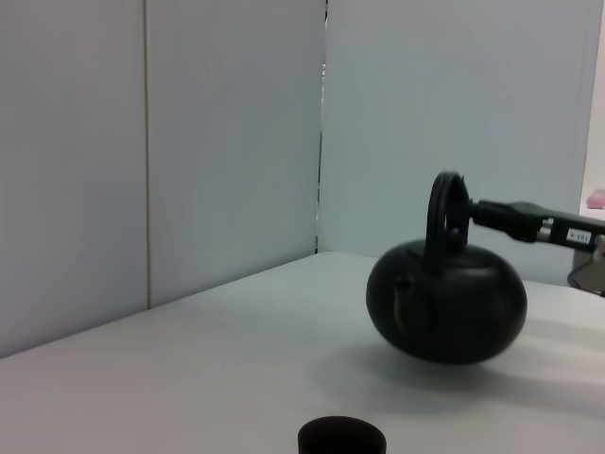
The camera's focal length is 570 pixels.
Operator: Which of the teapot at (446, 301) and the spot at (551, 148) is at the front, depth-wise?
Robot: teapot at (446, 301)
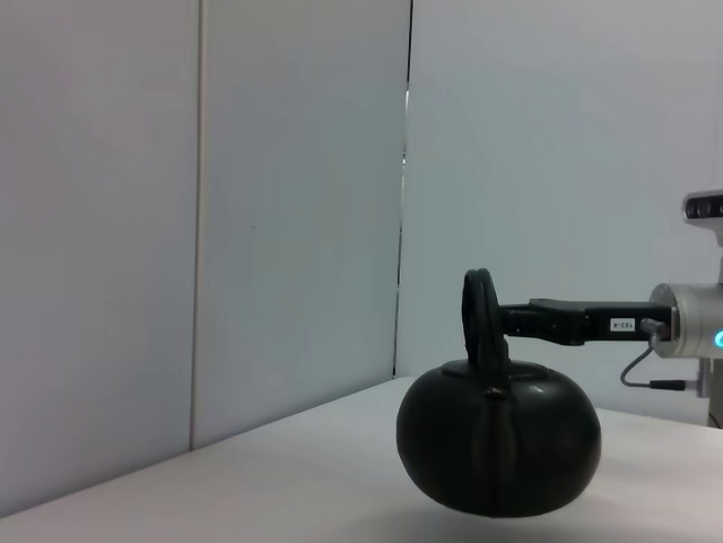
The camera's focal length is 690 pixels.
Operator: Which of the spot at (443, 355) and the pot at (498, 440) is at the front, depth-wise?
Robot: pot at (498, 440)
